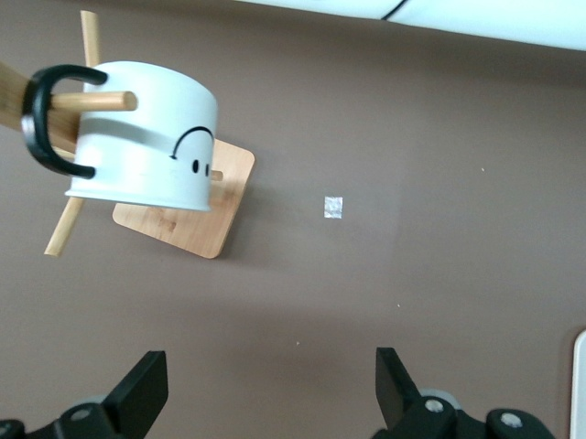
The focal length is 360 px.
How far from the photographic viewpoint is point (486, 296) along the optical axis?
1.574 feet

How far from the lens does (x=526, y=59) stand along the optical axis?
502mm

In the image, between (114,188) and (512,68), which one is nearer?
(114,188)

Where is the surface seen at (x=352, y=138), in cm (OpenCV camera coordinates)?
(7.9, -12.0, 50.2)

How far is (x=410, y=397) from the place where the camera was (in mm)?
113

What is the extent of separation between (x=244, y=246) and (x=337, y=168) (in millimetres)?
170

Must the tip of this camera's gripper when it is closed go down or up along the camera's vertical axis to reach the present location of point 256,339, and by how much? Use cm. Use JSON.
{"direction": "down", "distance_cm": 9.7}

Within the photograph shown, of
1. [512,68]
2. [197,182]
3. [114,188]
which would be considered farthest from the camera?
[512,68]

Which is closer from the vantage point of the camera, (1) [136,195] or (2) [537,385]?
(1) [136,195]

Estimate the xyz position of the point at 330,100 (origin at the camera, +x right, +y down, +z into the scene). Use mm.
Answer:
(50, -177, 507)

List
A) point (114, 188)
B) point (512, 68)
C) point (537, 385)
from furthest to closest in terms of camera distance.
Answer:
point (512, 68) > point (537, 385) > point (114, 188)

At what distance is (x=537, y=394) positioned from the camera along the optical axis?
1.534ft

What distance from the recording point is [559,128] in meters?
0.495

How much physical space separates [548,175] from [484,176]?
0.088 metres

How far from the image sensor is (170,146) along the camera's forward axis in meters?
0.223

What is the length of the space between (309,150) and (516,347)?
1.277 feet

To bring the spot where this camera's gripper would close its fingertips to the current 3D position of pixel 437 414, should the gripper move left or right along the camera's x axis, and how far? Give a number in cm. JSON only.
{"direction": "right", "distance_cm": 5.0}

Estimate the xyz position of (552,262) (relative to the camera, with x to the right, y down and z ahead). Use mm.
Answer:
(351, 54, 481)

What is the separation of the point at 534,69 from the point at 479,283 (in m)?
0.315

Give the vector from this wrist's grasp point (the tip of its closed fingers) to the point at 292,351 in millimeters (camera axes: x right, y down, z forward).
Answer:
(6, 112, 316)

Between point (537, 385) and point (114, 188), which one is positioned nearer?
point (114, 188)

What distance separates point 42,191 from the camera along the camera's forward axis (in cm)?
51.0

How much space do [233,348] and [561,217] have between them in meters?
0.487

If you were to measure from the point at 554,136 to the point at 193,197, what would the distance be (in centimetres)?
51.3

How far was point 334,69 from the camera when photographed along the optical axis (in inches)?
20.06

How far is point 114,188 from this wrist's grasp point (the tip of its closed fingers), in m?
0.137

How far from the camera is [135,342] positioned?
0.488m
